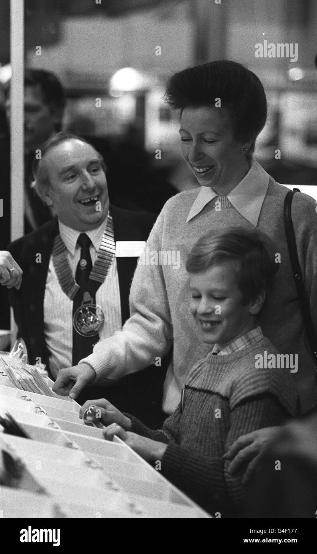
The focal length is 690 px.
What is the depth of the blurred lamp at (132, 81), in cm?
221.9
